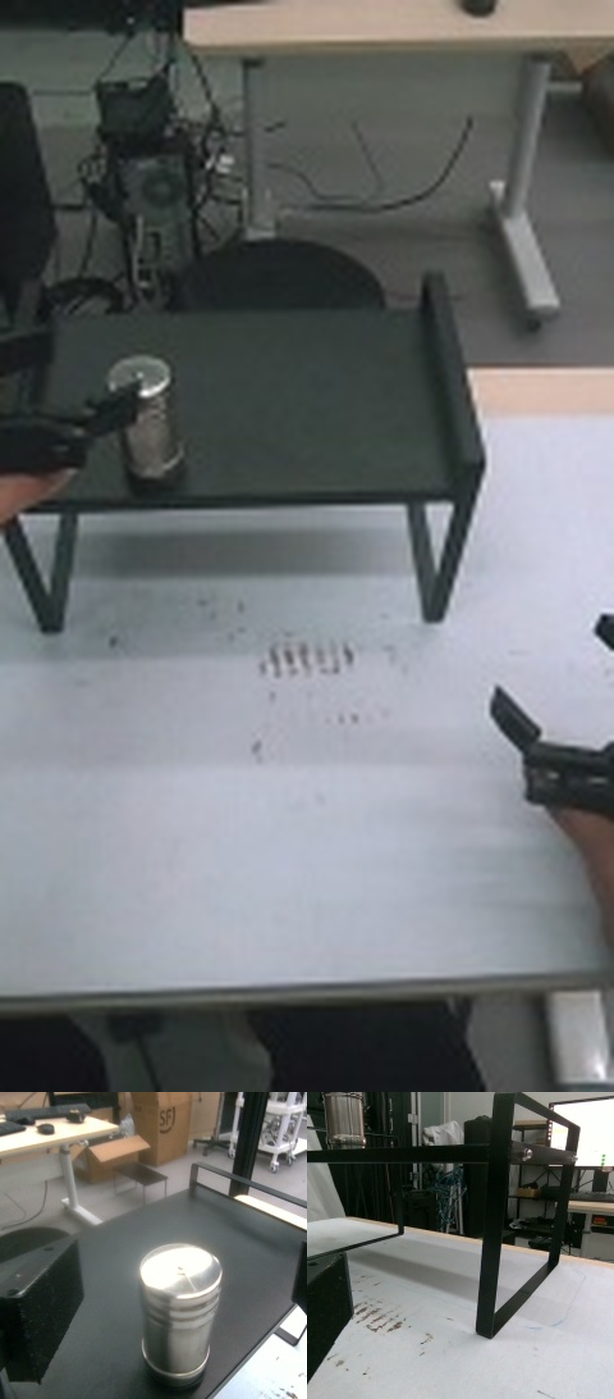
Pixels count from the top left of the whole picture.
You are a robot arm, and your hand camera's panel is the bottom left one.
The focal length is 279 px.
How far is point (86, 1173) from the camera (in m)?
2.318
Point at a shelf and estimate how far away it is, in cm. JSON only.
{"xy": [252, 1227], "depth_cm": 30.9}
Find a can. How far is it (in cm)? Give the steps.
Pixel: (181, 1314)
Edge pixels: (143, 1314), (215, 1314)
Size in pixels = 215 - 143 = 72 px
True size ≈ 3.5 cm
Distance = focal length · true size / size in pixels = 279 · 3.5 / 72 = 13.6 cm
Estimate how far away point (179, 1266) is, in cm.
13.2
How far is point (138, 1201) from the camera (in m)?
2.087
